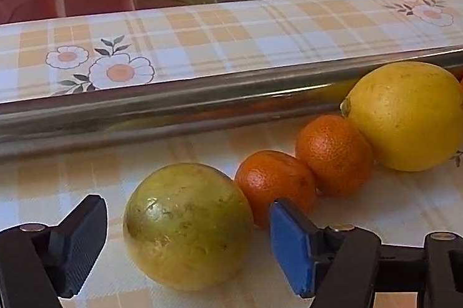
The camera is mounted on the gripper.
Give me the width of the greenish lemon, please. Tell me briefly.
Around 4.7 cm across.
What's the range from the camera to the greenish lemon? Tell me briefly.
It's 15.3 cm away.
